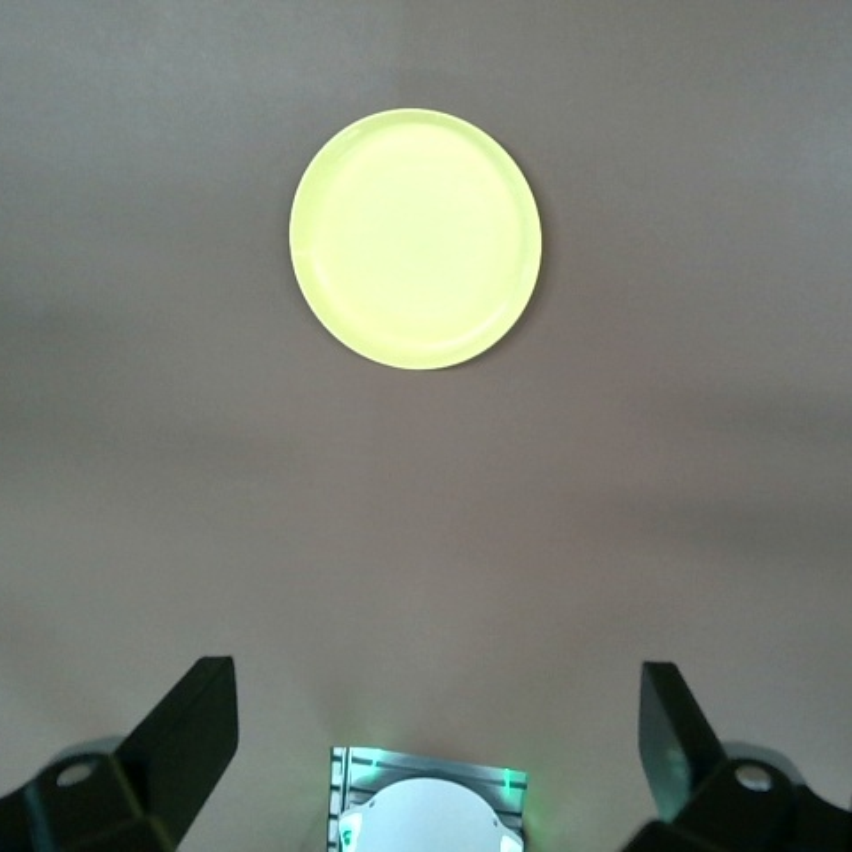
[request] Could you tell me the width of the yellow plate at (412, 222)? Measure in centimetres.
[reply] 18.5cm or so.
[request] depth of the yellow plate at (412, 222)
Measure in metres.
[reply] 0.508m or so.
